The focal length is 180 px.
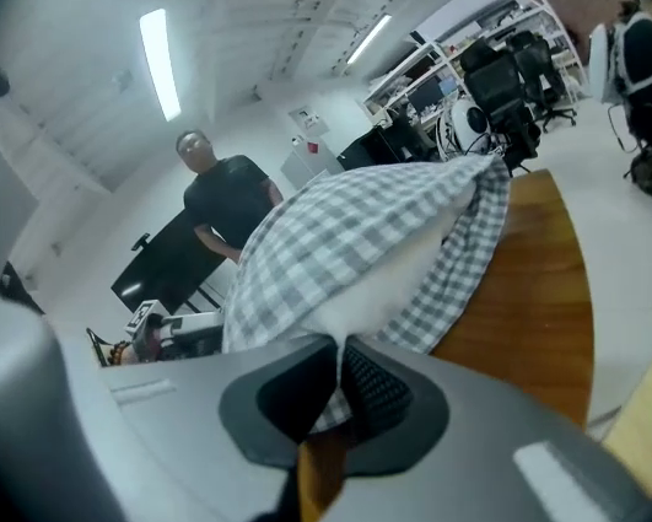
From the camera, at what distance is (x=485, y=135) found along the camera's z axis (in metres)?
0.71

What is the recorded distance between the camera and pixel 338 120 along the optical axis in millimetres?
2670

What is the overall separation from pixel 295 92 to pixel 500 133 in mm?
3080

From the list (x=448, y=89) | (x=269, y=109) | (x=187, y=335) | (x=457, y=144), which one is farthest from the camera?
(x=269, y=109)

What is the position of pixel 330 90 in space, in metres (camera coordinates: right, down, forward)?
(0.008, -3.109, 2.654)

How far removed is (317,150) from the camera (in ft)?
6.78

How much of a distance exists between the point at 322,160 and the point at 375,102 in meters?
2.41

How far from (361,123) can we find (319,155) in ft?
5.42

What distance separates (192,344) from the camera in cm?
21.9

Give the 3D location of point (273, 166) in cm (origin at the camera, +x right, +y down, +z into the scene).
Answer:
(-72.6, -123.8, 229.5)

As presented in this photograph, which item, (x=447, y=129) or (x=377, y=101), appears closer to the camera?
(x=447, y=129)

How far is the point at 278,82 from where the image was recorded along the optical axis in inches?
89.69

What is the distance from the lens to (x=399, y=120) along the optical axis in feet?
5.21

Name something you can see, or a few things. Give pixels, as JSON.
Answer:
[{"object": "white pillow", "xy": [376, 280]}]

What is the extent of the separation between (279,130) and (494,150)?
2.63 meters

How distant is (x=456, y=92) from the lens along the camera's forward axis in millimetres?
1500

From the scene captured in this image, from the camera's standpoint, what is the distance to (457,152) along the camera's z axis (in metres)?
0.87

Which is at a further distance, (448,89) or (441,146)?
(448,89)
